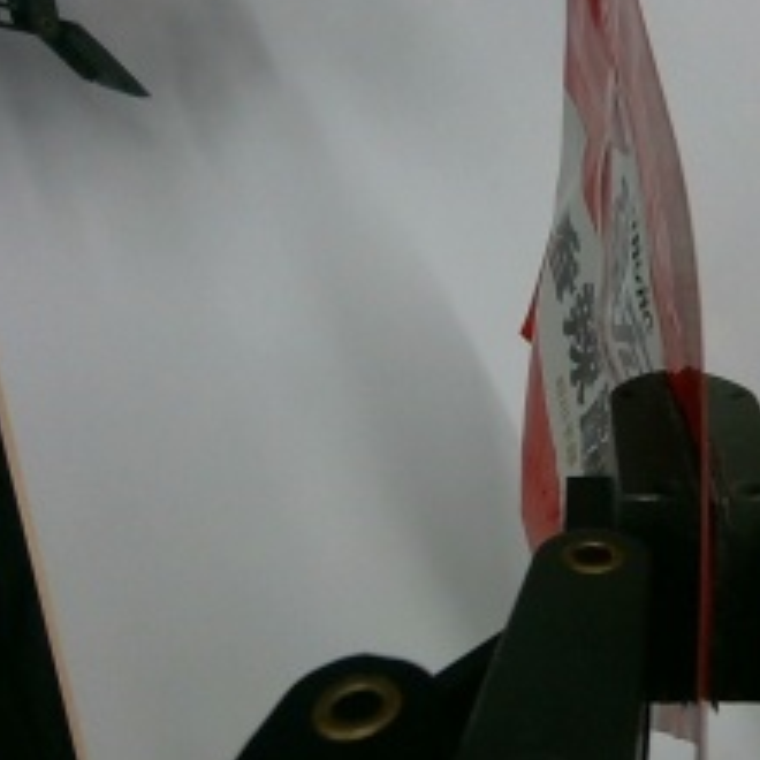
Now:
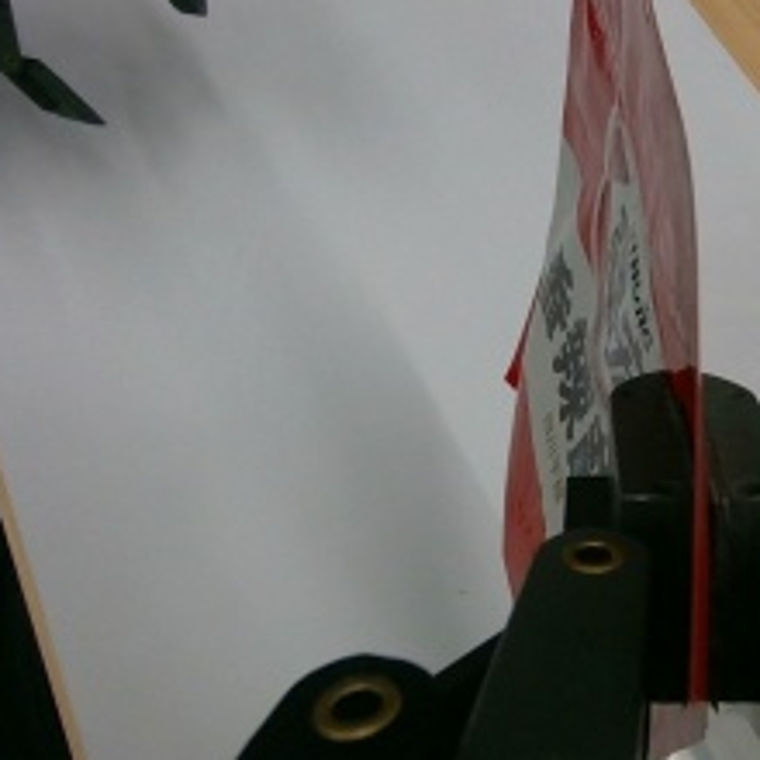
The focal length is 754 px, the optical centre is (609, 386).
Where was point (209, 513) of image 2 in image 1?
[239, 537]
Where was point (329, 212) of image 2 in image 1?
[382, 203]
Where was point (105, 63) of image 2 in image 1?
[151, 31]
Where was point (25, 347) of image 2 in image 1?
[55, 343]
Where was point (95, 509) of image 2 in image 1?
[119, 527]
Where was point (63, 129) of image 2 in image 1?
[105, 103]
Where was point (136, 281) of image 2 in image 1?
[173, 274]
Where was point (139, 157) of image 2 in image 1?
[183, 135]
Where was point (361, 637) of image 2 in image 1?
hidden
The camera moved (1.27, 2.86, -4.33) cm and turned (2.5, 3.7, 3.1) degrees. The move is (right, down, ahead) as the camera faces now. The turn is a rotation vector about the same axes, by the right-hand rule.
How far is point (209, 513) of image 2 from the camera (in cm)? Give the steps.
Match in image 1: (239, 537)
Lens distortion: small
Corrected for the turn = (239, 537) rotated by (-2.5, -3.7, -3.1) degrees = (182, 600)
Disparity in y = 600 - 513 = 87 px
Pixels from centre = 600 - 386 = 214 px
Depth = (focal length * move down - pixels from centre * move ahead) / disparity = (754 * 2.86 - 214 * (-4.33)) / 87 = (2156.44 - (-926.62)) / 87 = 3083.06 / 87 = 35.4 cm
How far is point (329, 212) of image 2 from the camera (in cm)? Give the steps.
Match in image 1: (382, 203)
Lens distortion: small
Corrected for the turn = (382, 203) rotated by (-2.5, -3.7, -3.1) degrees = (321, 248)
Disparity in y = 248 - 212 = 36 px
Pixels from centre = 248 - 386 = -138 px
Depth = (focal length * move down - pixels from centre * move ahead) / disparity = (754 * 2.86 - (-138) * (-4.33)) / 36 = (2156.44 - 597.54) / 36 = 1558.9 / 36 = 43.3 cm
